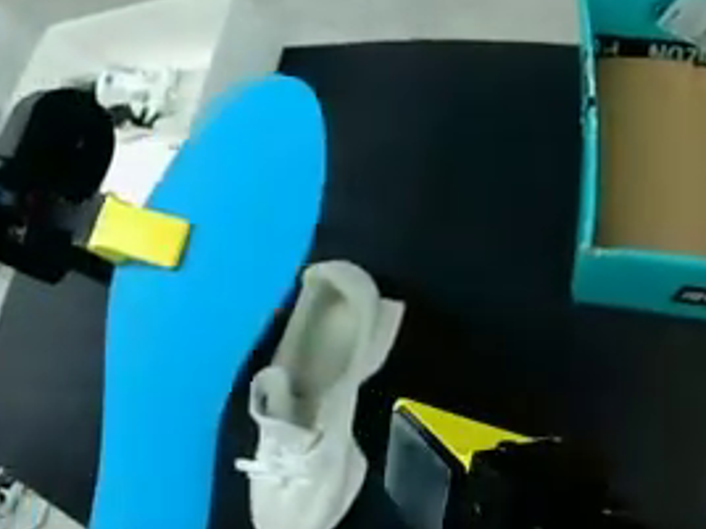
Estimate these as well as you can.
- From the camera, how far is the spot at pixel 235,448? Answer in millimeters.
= 589
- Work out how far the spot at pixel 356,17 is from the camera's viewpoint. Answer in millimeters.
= 1745
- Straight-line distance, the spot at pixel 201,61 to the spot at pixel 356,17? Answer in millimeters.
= 1190
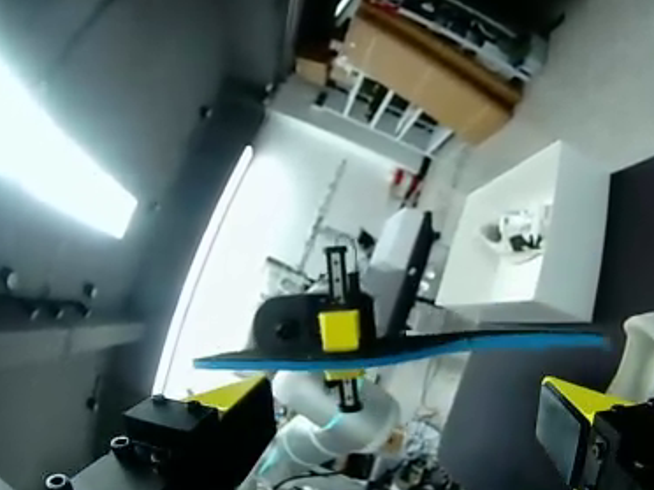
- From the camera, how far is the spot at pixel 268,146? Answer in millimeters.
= 5077
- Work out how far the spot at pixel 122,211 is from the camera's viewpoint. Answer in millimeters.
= 2197
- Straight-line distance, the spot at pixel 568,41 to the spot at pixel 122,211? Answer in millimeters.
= 3679
